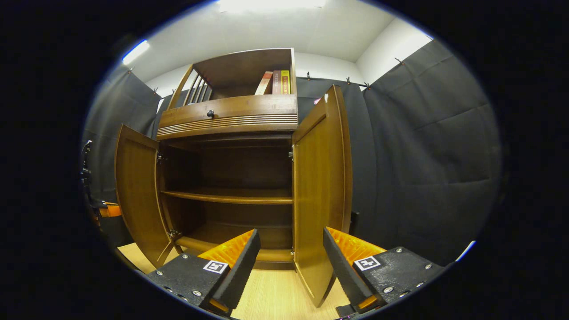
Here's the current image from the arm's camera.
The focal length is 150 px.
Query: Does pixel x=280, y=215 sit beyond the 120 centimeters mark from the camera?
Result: no
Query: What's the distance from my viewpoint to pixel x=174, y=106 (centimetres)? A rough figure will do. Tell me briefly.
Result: 46 centimeters from the camera.
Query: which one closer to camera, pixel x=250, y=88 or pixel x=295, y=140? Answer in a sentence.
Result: I'd say pixel x=295, y=140.
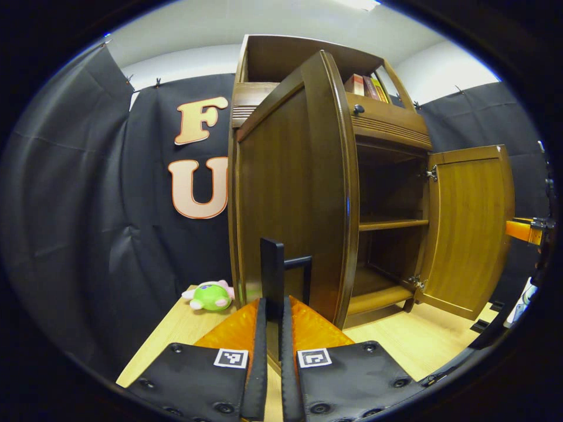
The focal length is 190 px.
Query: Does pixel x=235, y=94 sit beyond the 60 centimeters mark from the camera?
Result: no
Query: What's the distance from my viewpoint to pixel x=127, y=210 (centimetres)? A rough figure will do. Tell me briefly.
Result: 68 centimeters from the camera.
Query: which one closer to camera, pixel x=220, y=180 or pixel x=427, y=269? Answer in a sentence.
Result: I'd say pixel x=427, y=269.
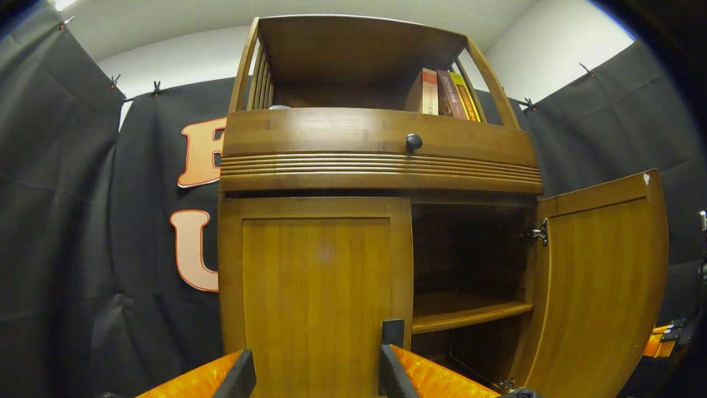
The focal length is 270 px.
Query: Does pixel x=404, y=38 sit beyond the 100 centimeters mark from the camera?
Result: no
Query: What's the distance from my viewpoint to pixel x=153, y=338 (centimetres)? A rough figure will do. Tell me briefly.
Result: 65 centimeters from the camera.
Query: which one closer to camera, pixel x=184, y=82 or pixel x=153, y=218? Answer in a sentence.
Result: I'd say pixel x=153, y=218.
